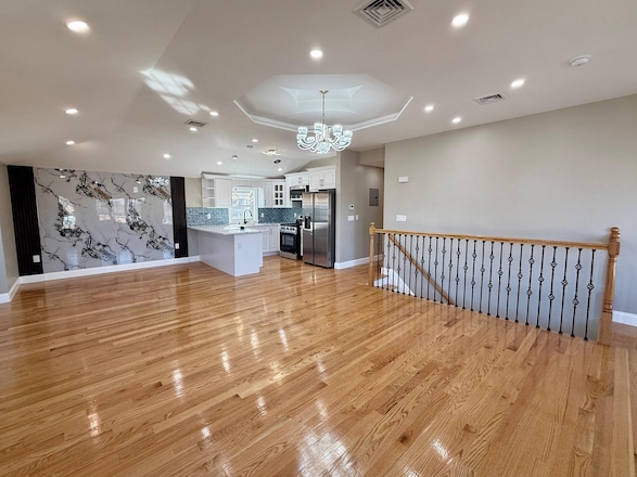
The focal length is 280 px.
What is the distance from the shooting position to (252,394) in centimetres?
219

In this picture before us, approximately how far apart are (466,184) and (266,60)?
3.85 metres

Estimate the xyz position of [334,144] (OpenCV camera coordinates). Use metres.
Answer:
(0.22, -1.27, 3.71)

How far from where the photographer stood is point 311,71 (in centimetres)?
263

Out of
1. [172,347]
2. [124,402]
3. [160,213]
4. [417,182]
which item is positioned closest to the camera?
[124,402]

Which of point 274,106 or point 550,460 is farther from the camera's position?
point 274,106

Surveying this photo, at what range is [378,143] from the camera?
19.0 ft

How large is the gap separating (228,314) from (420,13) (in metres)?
3.73

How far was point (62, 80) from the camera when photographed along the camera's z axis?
2.32 metres

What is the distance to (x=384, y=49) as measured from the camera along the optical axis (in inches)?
89.2

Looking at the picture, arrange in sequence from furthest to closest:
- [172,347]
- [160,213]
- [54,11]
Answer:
[160,213] > [172,347] > [54,11]

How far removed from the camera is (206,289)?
194 inches

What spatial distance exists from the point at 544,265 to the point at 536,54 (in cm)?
300

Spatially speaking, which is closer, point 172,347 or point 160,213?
point 172,347

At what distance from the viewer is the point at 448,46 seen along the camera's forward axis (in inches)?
87.3

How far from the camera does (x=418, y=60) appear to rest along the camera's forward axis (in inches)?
95.9

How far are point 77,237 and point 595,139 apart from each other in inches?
360

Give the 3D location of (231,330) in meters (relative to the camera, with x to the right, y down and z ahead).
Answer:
(-1.02, 1.08, 3.31)

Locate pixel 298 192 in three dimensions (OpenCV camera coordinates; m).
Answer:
(-0.54, -1.29, 7.70)

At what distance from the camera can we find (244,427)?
1855 millimetres

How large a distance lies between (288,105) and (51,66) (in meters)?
2.65

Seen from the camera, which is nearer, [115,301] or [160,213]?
[115,301]

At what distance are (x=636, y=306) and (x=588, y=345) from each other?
1350 millimetres
